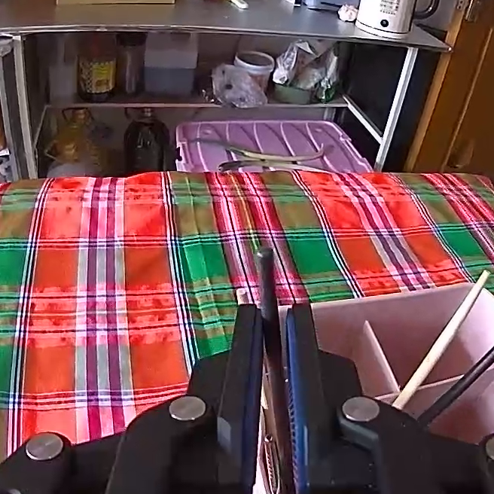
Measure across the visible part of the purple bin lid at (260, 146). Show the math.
True span ≈ 53.9 cm
Edge pixels: (177, 146), (353, 146)
Apparent span = 353 - 177 = 176 px
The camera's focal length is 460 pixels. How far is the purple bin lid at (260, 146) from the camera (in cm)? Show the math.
Depth = focal length × true span / apparent span = 460 × 53.9 / 176 = 140.9 cm
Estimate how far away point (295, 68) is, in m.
1.44
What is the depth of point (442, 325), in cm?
25.8
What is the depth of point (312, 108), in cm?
155.1
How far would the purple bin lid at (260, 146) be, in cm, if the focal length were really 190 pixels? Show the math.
Depth = focal length × true span / apparent span = 190 × 53.9 / 176 = 58.2 cm
